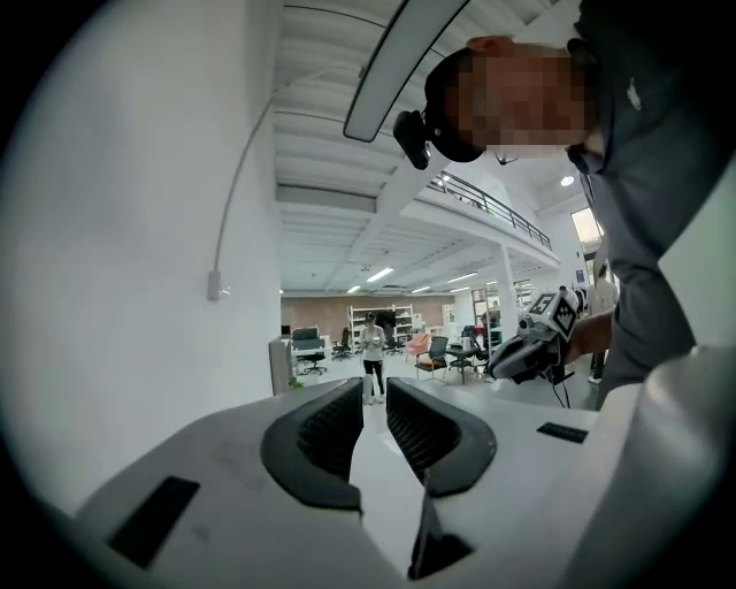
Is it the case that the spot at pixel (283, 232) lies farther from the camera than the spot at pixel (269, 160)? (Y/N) Y
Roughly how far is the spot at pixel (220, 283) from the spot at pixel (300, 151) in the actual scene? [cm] 137 cm
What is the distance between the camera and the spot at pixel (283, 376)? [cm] 138 cm
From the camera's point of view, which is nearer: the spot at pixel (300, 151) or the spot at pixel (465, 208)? The spot at pixel (300, 151)
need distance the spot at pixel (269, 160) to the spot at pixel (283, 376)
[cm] 180 cm
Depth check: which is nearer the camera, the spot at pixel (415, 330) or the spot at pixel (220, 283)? The spot at pixel (220, 283)
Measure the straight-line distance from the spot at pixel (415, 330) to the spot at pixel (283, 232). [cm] 457 cm
